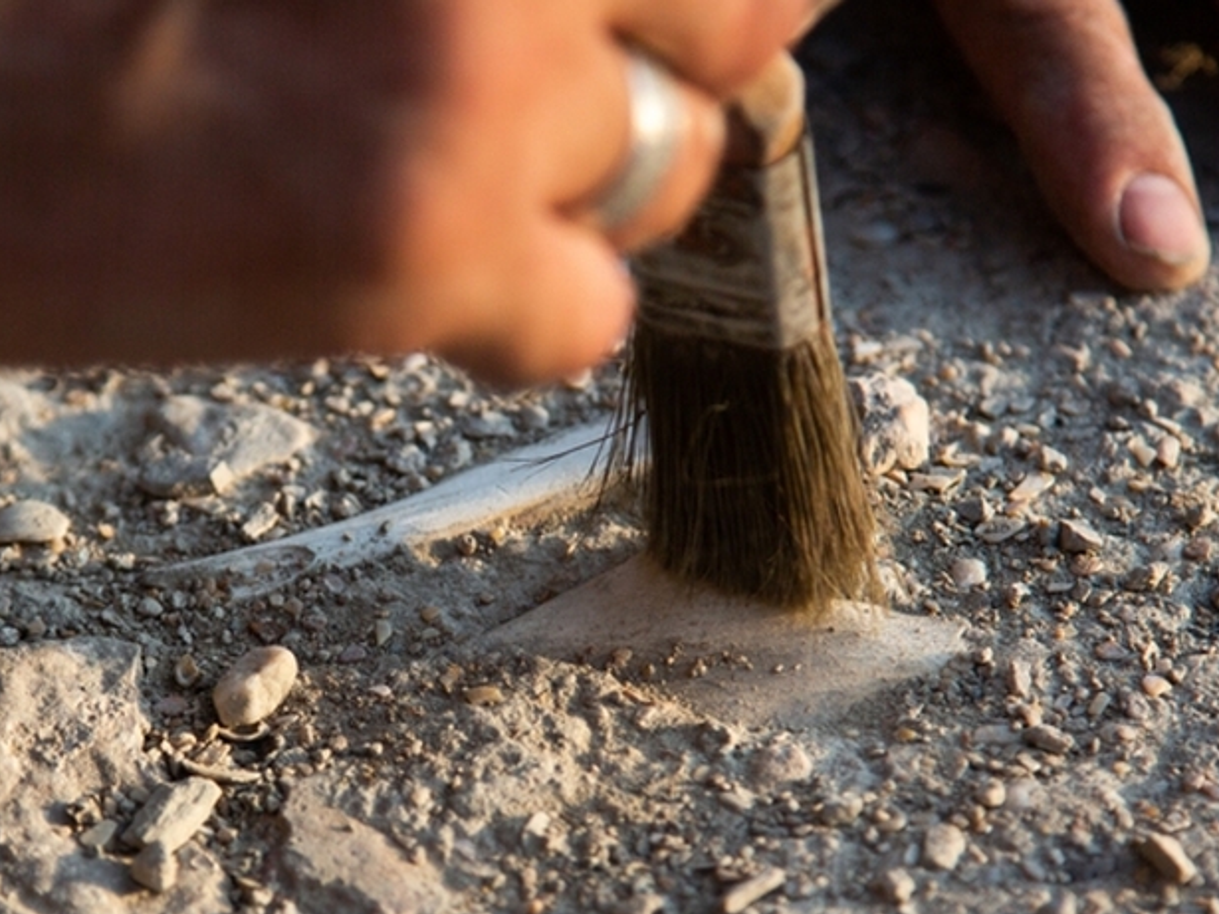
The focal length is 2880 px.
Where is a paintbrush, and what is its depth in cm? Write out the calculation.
Position in the image: (746, 381)
Opposite edges: (760, 599), (779, 58)
Apparent span = sqrt((779 - 760)**2 + (599 - 58)**2) = 541 px
True span ~ 7.2 cm
Distance = focal length * true span / apparent span = 2880 * 7.2 / 541 = 38.3 cm
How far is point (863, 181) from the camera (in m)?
0.50
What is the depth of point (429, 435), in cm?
44.0
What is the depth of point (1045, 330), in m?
0.45
